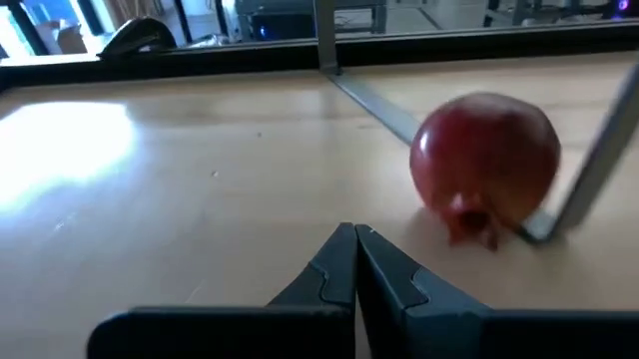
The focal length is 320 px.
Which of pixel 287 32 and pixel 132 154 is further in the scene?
pixel 287 32

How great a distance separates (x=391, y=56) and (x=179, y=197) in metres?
0.223

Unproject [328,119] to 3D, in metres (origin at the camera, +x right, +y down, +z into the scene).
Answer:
(0.006, -0.047, 0.244)

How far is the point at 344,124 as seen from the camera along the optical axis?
0.235m

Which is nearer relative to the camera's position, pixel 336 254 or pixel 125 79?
pixel 336 254

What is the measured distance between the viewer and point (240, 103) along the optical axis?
0.912 ft

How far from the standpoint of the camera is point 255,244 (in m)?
0.150

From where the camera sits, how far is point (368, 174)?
0.187 meters

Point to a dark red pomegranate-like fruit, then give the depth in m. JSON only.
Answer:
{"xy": [487, 164], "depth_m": 0.122}

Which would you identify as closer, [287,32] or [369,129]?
[369,129]

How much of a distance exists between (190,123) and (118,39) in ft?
0.419

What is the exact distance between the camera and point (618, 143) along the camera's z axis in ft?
0.305

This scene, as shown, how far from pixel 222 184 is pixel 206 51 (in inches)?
6.84

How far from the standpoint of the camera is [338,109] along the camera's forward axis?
10.02 inches

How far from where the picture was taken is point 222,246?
151 millimetres

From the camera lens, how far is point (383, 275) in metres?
0.067

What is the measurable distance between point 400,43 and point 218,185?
0.209 m

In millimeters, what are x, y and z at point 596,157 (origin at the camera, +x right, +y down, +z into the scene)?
(85, -8, 99)
